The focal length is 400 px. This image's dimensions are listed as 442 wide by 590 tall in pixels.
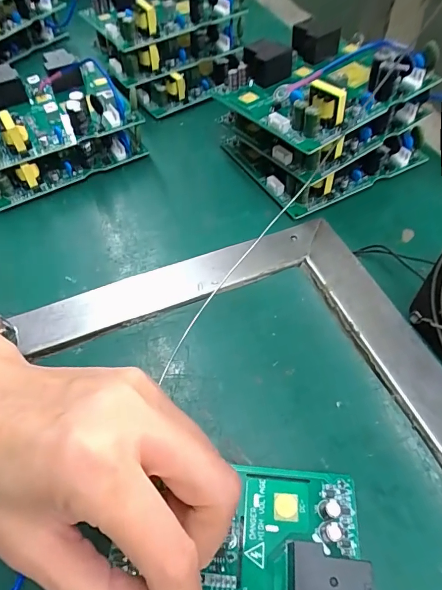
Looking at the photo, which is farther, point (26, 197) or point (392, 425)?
point (26, 197)

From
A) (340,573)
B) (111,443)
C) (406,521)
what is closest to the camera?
(111,443)

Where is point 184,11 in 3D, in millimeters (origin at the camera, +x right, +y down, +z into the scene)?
(-35, -272, 400)

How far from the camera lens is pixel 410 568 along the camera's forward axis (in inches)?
7.05

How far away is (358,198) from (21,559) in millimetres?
298

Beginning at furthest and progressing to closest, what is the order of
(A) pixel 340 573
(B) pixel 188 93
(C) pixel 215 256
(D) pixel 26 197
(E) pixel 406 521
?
(B) pixel 188 93, (D) pixel 26 197, (C) pixel 215 256, (E) pixel 406 521, (A) pixel 340 573

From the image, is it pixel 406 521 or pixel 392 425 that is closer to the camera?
pixel 406 521

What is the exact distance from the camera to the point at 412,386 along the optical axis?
0.222 metres

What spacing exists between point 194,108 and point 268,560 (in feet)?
1.227

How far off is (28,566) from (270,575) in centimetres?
10.2

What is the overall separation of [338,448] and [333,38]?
308 mm

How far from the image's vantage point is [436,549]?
7.19 inches

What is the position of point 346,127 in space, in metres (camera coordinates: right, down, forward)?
(0.083, -0.109, 0.272)

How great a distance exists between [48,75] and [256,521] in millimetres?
373

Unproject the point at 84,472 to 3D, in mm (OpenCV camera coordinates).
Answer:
(-40, 52, 115)

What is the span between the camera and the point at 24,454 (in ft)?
0.403

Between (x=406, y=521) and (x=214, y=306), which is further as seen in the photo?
(x=214, y=306)

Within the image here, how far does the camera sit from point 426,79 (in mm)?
299

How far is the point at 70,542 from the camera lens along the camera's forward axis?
5.35 inches

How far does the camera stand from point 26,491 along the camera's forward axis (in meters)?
0.123

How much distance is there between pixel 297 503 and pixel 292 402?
54 millimetres

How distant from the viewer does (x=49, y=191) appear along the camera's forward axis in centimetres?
32.3

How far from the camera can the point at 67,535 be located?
137mm
